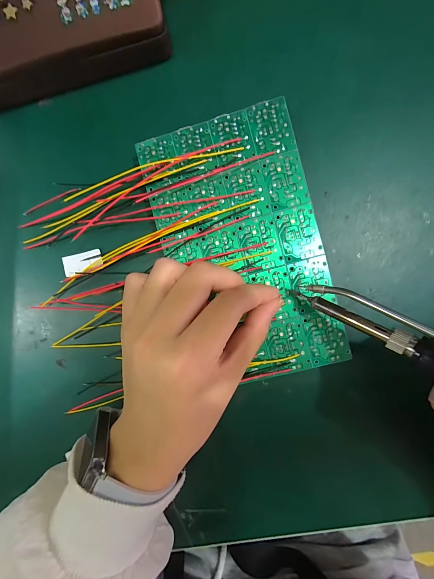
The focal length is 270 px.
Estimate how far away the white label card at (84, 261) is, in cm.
19.9
